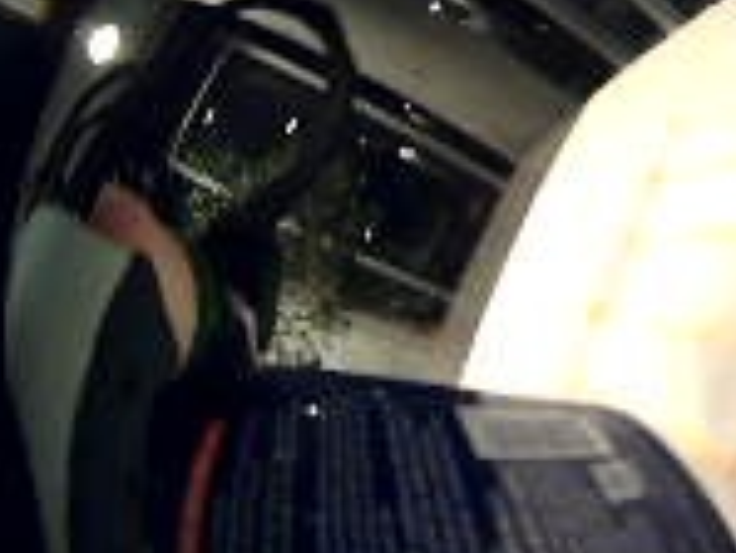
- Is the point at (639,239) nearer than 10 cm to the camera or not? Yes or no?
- No
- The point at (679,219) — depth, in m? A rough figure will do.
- 0.18 m
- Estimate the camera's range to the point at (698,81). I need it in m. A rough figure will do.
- 0.22 m
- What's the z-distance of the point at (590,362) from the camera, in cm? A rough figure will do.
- 23 cm
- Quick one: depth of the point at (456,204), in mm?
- 1852 mm
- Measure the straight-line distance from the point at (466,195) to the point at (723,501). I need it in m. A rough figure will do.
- 1.84 m
